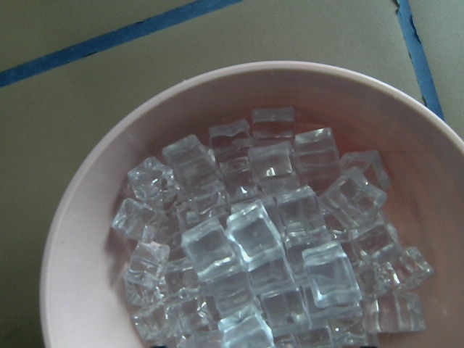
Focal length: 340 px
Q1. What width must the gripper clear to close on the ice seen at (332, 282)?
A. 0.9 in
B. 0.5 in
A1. A. 0.9 in

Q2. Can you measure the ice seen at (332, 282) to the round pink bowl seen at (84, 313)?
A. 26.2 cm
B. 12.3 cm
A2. B. 12.3 cm

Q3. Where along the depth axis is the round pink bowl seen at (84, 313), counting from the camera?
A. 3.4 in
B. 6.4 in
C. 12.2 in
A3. B. 6.4 in

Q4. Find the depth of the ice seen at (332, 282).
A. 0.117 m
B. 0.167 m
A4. B. 0.167 m

